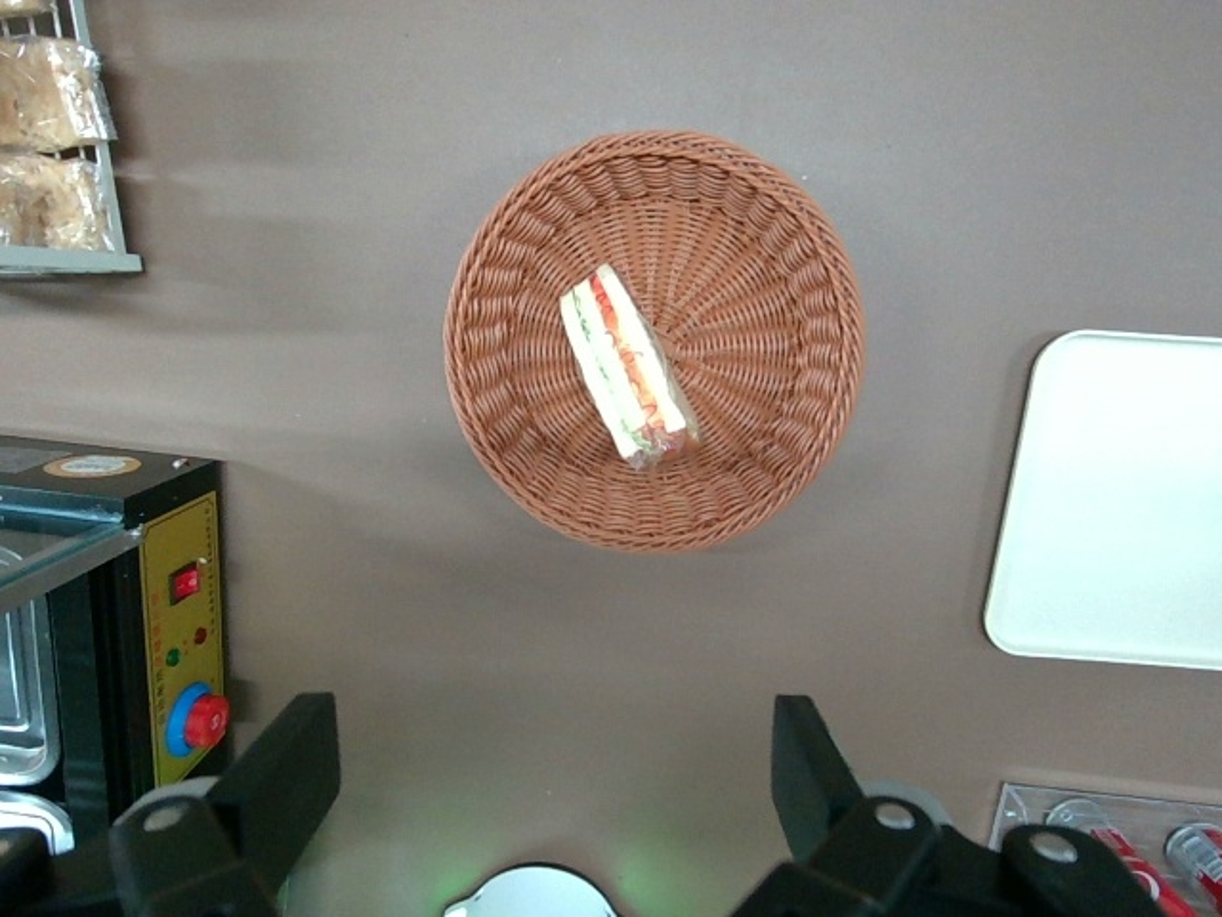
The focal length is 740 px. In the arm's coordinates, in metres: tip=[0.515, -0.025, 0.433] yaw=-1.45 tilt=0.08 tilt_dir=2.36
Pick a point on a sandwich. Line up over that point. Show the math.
Sandwich: pixel (623, 375)
Going straight down, the gripper lands at: (626, 446)
Gap right in the image ≈ -0.003 m
Gap up in the image ≈ 0.042 m
Image right, in the arm's axes = (cos(yaw), sin(yaw)) = (cos(-1.45), sin(-1.45)) = (0.121, -0.993)
Image up, in the arm's axes = (-sin(yaw), cos(yaw)) = (0.993, 0.121)
Move = gap right × image right + gap up × image up = -0.003 × (0.121, -0.993) + 0.042 × (0.993, 0.121) = (0.041, 0.008) m
Target = tip + move = (0.515, -0.025) + (0.041, 0.008) = (0.556, -0.017) m
Length of the move = √(0.041² + 0.008²) = 0.042 m
Already lined up (within 0.02 m)? 0.042 ≥ 0.02, so no
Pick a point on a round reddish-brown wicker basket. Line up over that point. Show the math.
Round reddish-brown wicker basket: pixel (766, 461)
Going straight down, the gripper lands at: (626, 446)
Gap right in the image ≈ 0.101 m
Gap up in the image ≈ -0.031 m
Image right, in the arm's axes = (cos(yaw), sin(yaw)) = (cos(-1.45), sin(-1.45)) = (0.121, -0.993)
Image up, in the arm's axes = (-sin(yaw), cos(yaw)) = (0.993, 0.121)
Move = gap right × image right + gap up × image up = 0.101 × (0.121, -0.993) + (-0.031) × (0.993, 0.121) = (-0.019, -0.104) m
Target = tip + move = (0.515, -0.025) + (-0.019, -0.104) = (0.496, -0.129) m
Length of the move = √((-0.019)² + (-0.104)²) = 0.106 m
Already lined up (within 0.02 m)? 0.106 ≥ 0.02, so no
